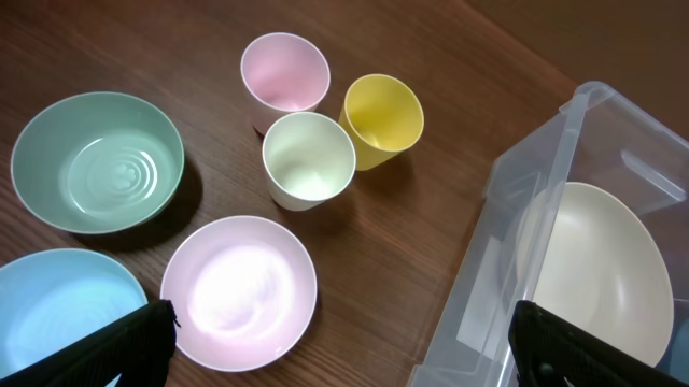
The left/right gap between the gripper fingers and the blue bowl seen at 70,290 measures twenty-two centimetres left.
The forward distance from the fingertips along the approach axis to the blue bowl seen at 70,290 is fourteen centimetres.
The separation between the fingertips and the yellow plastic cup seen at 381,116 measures thirty centimetres.
